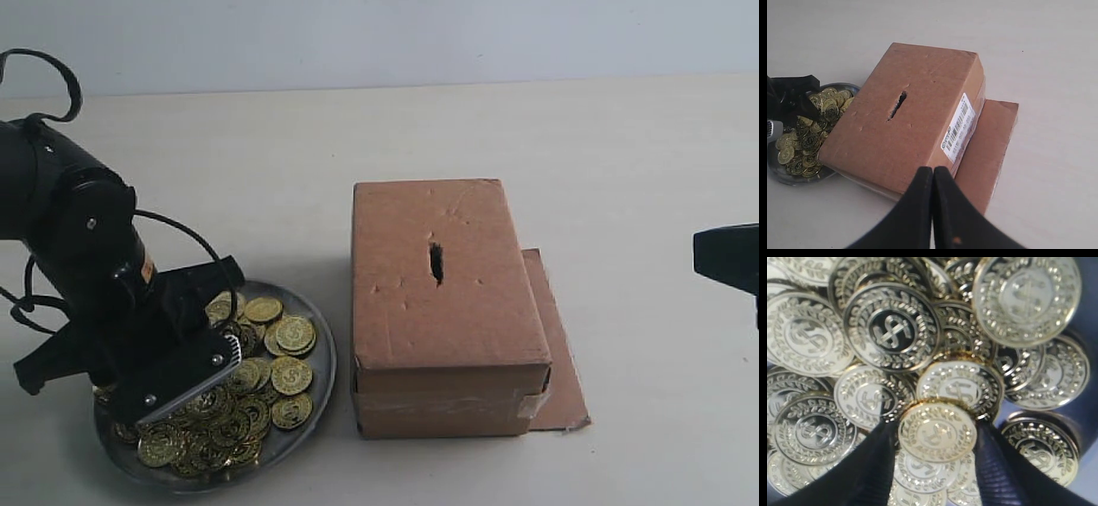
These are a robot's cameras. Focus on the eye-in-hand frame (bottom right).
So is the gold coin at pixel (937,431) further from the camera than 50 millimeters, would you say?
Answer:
yes
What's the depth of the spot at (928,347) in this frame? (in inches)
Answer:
About 3.9 inches.
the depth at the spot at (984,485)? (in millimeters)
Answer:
I'd say 106 millimeters.
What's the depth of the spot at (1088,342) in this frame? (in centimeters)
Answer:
Depth: 10.1 centimeters.
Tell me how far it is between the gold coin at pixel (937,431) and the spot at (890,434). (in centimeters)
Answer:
2.0 centimeters or so.
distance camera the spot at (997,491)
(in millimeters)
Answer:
The spot at (997,491) sits about 90 millimeters away.
